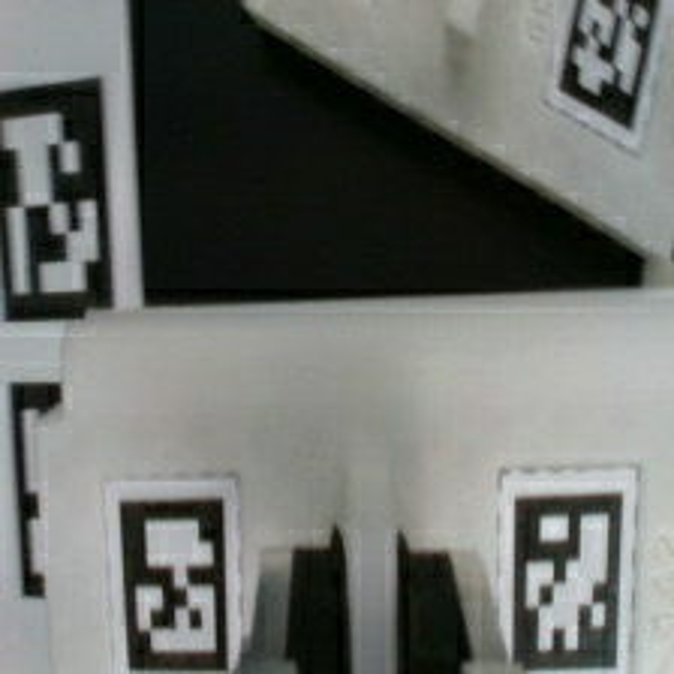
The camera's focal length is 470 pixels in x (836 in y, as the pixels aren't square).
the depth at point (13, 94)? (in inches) Roughly 6.8 in.
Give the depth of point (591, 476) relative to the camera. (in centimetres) It's roughly 11.4 cm from the lens.
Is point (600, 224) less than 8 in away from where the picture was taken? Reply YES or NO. YES
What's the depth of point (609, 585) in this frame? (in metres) Looks like 0.116 m.
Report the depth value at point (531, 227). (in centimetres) Depth: 14.2 cm.
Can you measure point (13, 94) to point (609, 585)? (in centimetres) They're about 21.0 cm apart.
